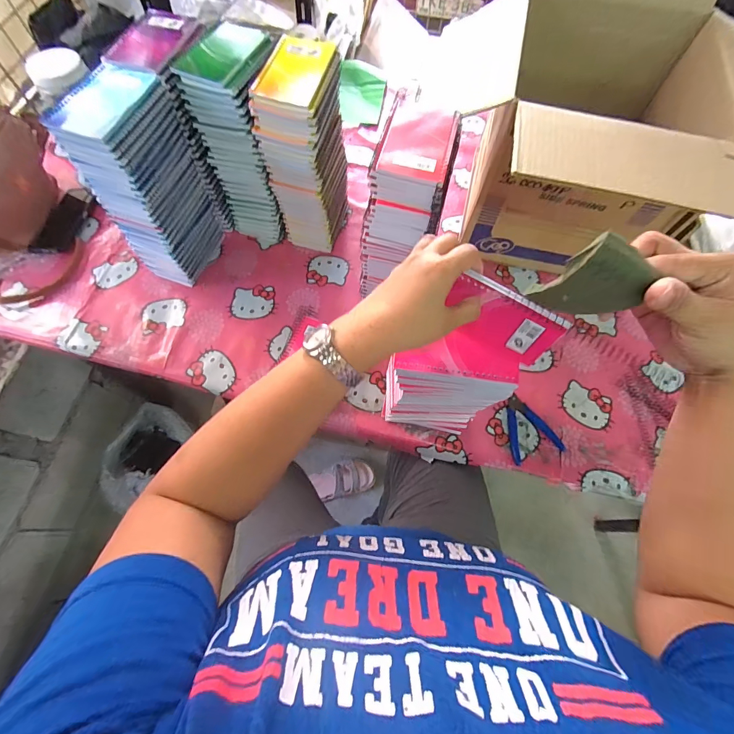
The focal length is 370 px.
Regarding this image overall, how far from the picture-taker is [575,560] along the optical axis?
42.85 inches

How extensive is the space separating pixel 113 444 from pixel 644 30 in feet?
4.814

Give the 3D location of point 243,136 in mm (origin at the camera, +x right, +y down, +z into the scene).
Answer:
(-184, -342, 546)

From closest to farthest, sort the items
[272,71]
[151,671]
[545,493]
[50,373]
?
[151,671] → [272,71] → [50,373] → [545,493]

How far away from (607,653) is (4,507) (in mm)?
1166

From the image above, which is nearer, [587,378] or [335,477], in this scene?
[587,378]

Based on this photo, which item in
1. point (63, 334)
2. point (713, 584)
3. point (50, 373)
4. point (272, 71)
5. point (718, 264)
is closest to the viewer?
point (718, 264)

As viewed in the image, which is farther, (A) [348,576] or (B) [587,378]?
(B) [587,378]

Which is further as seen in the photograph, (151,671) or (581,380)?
(581,380)

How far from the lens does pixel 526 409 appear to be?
615 mm

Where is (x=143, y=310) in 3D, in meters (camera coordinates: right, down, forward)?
(-0.407, -0.103, 0.671)

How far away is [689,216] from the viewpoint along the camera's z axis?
67.1 cm

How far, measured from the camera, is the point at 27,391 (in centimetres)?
86.9

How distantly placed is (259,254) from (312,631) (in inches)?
25.88

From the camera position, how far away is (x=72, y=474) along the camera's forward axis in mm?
991

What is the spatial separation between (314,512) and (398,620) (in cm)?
56.0

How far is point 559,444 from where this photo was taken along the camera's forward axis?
1.936 feet

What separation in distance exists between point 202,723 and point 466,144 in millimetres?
1021

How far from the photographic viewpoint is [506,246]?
2.222ft

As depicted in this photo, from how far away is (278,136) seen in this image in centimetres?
52.6

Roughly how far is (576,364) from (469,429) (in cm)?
23.5

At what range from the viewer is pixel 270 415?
0.296 meters

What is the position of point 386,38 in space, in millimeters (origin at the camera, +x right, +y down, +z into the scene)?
(75, -1266, 1419)
